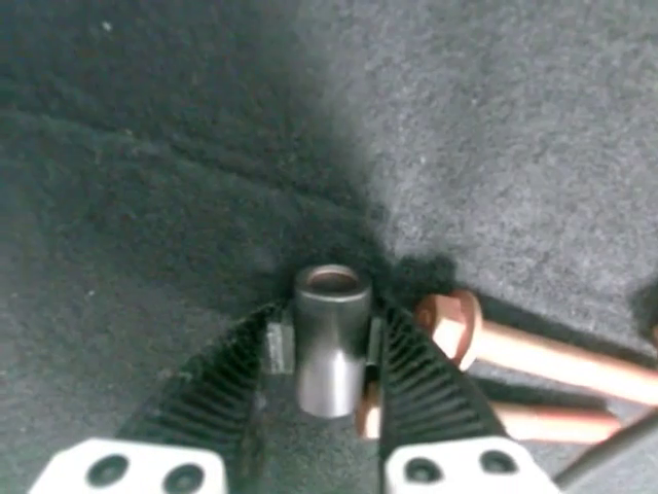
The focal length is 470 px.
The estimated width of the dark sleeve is 2.0 cm.
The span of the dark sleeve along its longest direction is 4.2 cm.
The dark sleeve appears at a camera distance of 11.9 cm.
